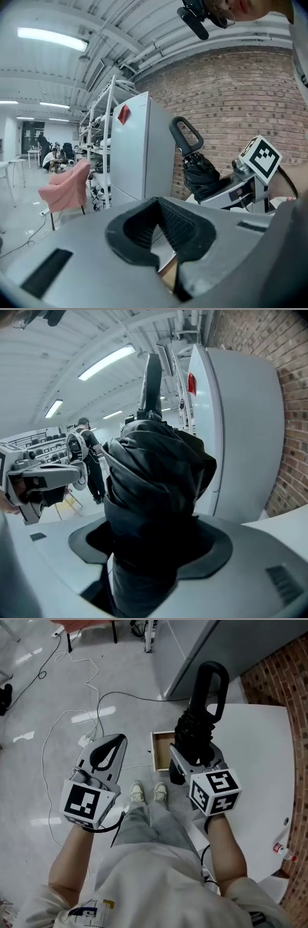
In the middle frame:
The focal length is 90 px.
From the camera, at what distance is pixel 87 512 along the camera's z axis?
54.88 inches

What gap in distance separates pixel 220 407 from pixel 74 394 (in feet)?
11.681

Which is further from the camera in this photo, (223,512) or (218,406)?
(223,512)

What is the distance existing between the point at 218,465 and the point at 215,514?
395 millimetres

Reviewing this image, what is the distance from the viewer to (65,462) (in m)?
3.115

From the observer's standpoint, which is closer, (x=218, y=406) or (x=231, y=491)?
(x=218, y=406)

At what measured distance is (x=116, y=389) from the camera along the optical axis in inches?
100.73

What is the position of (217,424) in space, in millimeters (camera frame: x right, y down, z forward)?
(315, -195, 397)

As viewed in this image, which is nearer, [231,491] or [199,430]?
[231,491]

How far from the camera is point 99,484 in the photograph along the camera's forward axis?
150.0cm

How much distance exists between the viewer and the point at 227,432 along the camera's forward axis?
394mm

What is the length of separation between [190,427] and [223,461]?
0.592m

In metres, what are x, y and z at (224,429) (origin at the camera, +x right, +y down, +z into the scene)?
(0.352, -0.170, 0.395)

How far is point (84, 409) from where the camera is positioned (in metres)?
2.990

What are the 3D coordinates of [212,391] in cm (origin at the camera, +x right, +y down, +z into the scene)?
(28.3, -34.2, 34.2)

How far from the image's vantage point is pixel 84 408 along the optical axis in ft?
9.767

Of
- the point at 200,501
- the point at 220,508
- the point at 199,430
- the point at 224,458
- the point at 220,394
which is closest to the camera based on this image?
the point at 220,394

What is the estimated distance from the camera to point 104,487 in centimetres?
158.4

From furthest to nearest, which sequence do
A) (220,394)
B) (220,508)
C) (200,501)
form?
(200,501)
(220,508)
(220,394)

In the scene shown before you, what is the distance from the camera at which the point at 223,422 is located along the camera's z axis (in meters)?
0.384

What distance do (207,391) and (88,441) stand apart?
1526 mm

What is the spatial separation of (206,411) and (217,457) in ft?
0.900

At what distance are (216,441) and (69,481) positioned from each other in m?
0.576
